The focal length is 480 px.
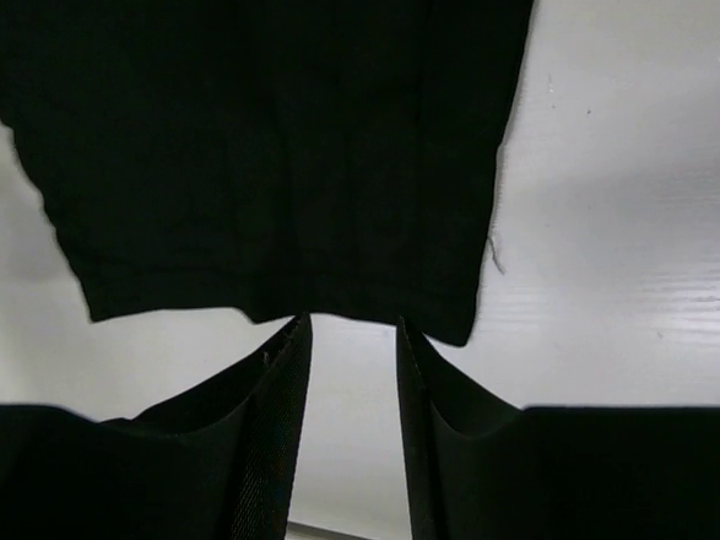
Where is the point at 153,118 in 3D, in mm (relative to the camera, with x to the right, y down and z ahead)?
(-138, -101, 321)

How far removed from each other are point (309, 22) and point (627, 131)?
17.0 centimetres

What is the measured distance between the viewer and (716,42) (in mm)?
195

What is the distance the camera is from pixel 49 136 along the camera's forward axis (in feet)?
1.23

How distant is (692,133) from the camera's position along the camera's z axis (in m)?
0.21

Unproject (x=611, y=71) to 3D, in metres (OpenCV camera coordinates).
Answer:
(0.115, -0.091, 0.214)

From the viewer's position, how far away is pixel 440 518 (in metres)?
0.06

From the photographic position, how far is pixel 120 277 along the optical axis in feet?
1.32

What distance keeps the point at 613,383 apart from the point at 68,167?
41.3 cm

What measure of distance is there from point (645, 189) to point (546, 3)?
0.326 feet

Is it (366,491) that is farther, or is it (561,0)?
(366,491)

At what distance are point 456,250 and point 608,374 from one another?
4.35 inches

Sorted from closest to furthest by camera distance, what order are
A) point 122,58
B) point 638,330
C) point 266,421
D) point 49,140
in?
point 266,421
point 638,330
point 122,58
point 49,140

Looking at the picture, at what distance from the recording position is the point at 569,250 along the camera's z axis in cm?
25.2

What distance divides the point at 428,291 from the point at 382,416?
11.2 centimetres

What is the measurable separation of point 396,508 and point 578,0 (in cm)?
35.8

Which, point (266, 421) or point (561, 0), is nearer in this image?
point (266, 421)

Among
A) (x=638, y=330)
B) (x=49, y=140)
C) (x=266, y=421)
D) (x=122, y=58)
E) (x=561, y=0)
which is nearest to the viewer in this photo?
(x=266, y=421)

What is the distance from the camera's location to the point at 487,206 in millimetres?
259

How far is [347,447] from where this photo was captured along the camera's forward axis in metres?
0.38

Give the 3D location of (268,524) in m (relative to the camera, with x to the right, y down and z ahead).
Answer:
(-0.018, 0.051, 0.097)

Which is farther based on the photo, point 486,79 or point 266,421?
point 486,79

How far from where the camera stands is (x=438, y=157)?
257 mm
